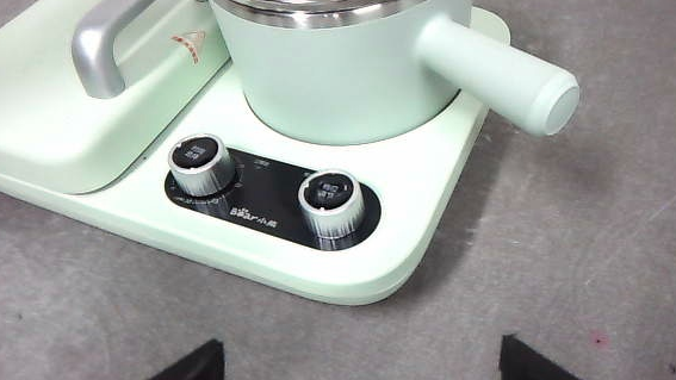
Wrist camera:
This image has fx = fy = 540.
- width of the handle at (533, 92) in scene: 1.1 inches
- est. length of the handle at (533, 92): 3.4 inches
- the handle at (533, 92) range from camera: 9.5 inches
